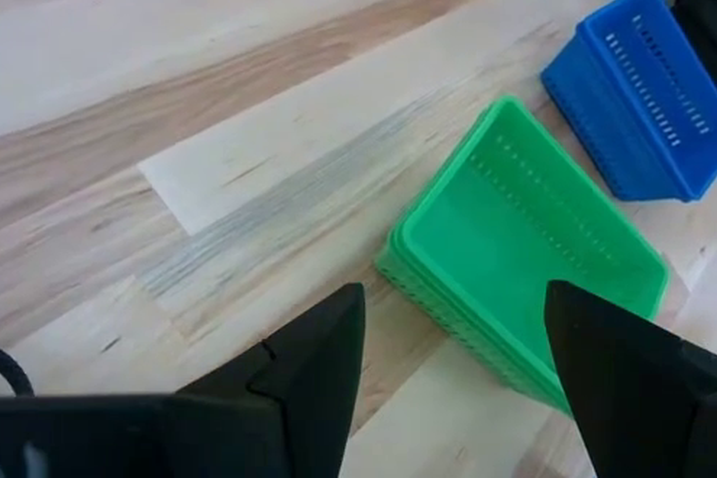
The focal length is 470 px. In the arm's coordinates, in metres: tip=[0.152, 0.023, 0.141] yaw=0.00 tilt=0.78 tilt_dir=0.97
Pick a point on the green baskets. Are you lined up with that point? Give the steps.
Green baskets: pixel (532, 252)
Spot straight below the gripper: (284, 331)
Gap right in the image ≈ 0.160 m
Gap up in the image ≈ 0.055 m
Image right, in the arm's axes = (cos(yaw), sin(yaw)) = (cos(0.00), sin(0.00)) = (1.000, 0.000)
Image up, in the arm's axes = (-sin(yaw), cos(yaw)) = (0.000, 1.000)
Move = gap right × image right + gap up × image up = 0.160 × (1.000, 0.000) + 0.055 × (0.000, 1.000) = (0.160, 0.055) m
Target = tip + move = (0.152, 0.023) + (0.160, 0.055) = (0.312, 0.078) m
Length of the move = √(0.160² + 0.055²) = 0.169 m
Lined up (within 0.02 m)? 0.169 ≥ 0.02, so no
